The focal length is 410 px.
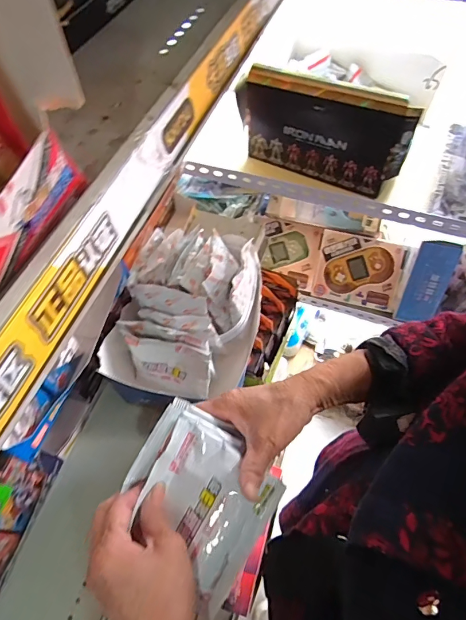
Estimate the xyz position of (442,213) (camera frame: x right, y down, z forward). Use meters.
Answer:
(0.317, -0.147, 0.593)

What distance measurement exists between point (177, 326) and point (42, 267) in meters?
0.31

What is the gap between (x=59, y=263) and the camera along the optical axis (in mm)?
186

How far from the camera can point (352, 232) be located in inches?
32.68

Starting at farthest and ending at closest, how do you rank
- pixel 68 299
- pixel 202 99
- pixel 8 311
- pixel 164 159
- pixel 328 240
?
pixel 328 240 → pixel 202 99 → pixel 164 159 → pixel 68 299 → pixel 8 311

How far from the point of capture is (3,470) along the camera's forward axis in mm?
411

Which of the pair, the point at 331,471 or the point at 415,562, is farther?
the point at 331,471

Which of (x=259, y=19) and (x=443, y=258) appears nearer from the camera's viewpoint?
(x=259, y=19)

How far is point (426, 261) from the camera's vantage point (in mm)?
730

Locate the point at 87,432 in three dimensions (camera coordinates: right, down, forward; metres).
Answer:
(-0.178, 0.150, 0.523)

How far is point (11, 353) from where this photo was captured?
172 millimetres

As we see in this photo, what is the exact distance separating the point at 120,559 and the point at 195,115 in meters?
0.30

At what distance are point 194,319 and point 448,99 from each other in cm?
59.1

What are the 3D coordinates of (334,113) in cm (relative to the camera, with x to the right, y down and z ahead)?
(14.8, -28.7, 56.4)

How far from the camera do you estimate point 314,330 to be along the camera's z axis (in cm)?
136.6

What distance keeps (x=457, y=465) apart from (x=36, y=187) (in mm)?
245

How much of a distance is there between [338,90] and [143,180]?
43.0 centimetres

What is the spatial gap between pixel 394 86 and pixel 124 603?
0.77m

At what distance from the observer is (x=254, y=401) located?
1.157ft

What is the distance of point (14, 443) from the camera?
1.243 feet

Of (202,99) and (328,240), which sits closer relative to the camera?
(202,99)

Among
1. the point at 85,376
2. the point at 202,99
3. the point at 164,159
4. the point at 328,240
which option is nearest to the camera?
the point at 164,159

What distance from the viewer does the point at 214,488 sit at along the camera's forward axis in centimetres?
33.0
